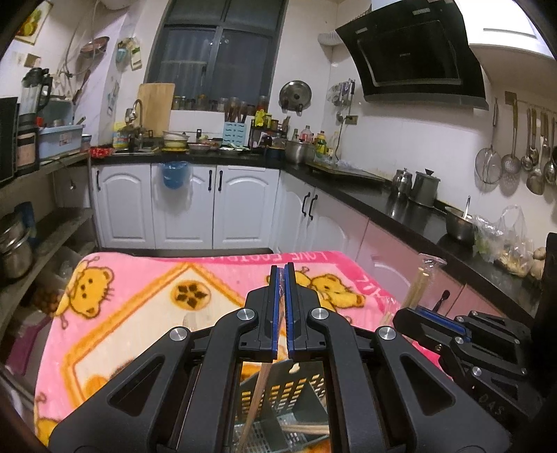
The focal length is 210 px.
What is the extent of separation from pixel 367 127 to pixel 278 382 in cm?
158.5

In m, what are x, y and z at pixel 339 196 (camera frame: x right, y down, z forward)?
(0.234, -0.098, 0.799)

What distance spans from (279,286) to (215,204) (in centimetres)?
129.0

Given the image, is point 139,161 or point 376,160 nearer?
point 139,161

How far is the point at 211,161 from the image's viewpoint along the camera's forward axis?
3.958 ft

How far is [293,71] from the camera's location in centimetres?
159.9

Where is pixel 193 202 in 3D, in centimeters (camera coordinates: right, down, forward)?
(-53.0, -11.8, 126.6)

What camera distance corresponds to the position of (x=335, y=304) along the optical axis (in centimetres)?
44.7

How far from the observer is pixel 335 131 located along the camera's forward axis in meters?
1.673

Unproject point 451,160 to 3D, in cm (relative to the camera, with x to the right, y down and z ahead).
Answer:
(86.5, -30.9, 78.2)

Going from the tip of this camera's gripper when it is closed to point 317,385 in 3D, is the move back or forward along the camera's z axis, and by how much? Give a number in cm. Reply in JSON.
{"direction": "forward", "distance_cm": 6.3}

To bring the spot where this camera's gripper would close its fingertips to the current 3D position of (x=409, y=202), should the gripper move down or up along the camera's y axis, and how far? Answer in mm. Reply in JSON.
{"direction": "up", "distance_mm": 119}

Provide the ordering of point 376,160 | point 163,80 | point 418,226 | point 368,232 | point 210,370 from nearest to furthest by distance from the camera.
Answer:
point 210,370 < point 418,226 < point 368,232 < point 376,160 < point 163,80

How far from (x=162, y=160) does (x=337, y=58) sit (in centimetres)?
179.2

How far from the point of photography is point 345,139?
62.19 inches

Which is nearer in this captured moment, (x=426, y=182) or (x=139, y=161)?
(x=426, y=182)

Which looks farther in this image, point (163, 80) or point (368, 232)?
point (163, 80)

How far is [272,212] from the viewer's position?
57.98 inches

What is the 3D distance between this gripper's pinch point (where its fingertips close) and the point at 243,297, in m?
0.339

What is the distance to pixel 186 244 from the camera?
1.371 m

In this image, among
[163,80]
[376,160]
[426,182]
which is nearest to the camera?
[426,182]

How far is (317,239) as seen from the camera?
982 millimetres

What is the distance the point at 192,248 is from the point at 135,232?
0.424 metres

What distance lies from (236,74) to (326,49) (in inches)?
36.51

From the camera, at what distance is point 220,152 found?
1.347 meters

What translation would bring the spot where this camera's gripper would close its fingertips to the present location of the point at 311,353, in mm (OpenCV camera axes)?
(11, 9, -70)

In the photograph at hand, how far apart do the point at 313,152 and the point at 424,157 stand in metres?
0.735
